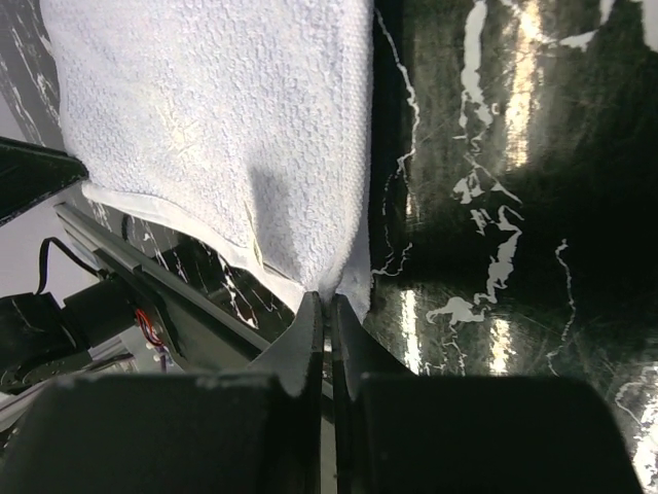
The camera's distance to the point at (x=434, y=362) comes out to 14.7 centimetres.
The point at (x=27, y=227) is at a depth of 63.8 centimetres.
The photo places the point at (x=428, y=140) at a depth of 10.8 centimetres.
